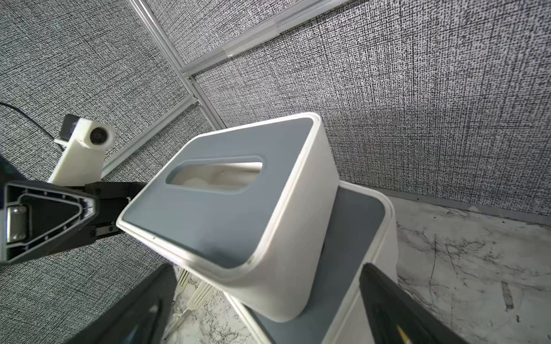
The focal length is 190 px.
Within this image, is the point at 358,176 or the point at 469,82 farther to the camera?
the point at 358,176

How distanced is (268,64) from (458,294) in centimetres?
61.7

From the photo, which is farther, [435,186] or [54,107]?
[54,107]

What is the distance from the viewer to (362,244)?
0.12 m

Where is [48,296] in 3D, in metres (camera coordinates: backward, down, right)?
(-0.561, 0.353, -0.642)

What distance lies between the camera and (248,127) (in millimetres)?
191

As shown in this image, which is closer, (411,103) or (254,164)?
(254,164)

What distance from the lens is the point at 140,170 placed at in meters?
0.69

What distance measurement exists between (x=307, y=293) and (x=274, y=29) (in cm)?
46.0

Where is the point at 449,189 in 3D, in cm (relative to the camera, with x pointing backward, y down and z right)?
(-46.7, 5.1, 44.2)

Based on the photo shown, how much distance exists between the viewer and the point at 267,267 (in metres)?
0.09

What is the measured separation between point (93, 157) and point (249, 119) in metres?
0.54

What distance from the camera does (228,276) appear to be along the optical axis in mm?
87

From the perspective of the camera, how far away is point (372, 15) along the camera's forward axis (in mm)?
347

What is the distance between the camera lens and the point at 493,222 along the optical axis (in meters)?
0.40

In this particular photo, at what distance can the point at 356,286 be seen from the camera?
110 millimetres

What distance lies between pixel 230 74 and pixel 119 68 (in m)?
0.35
